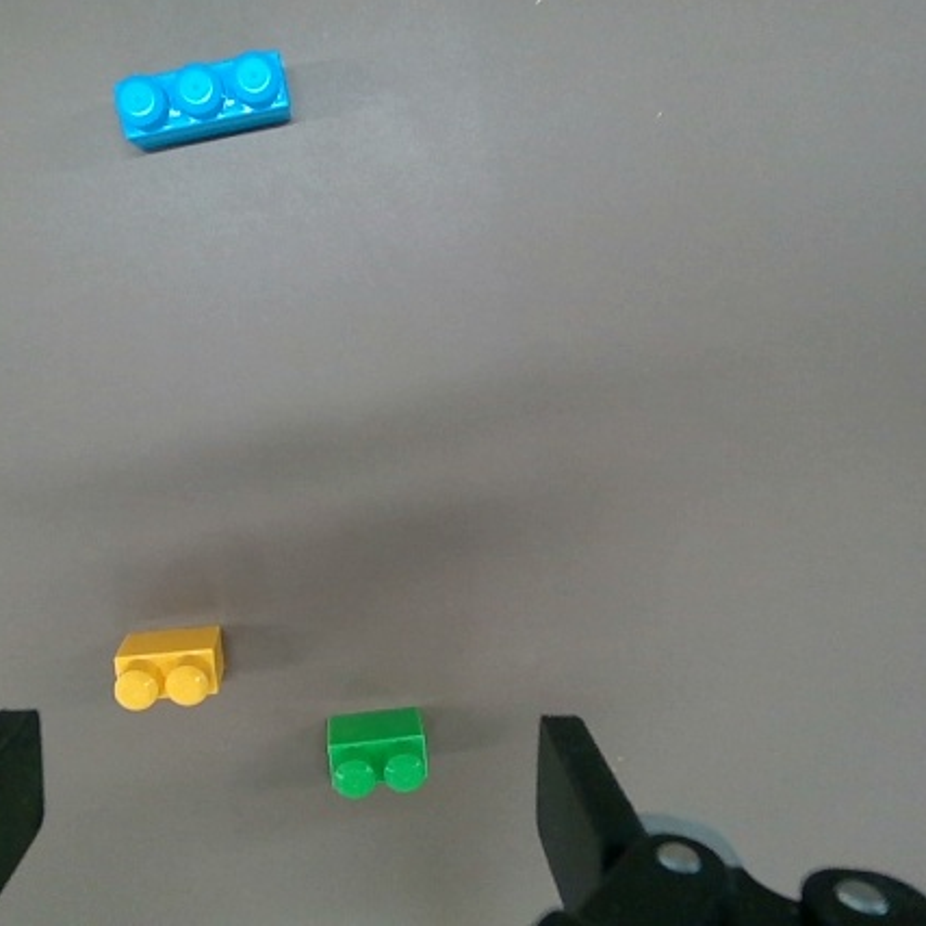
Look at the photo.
Camera's view: is leftward or rightward the way to push the green brick at column 371, row 747 so it ends up touching the yellow block at column 159, row 664?
=> leftward
To grab the yellow block at column 159, row 664 from the side while staying clear of the green brick at column 371, row 747, approach from its left or right side, camera's view?
=> left
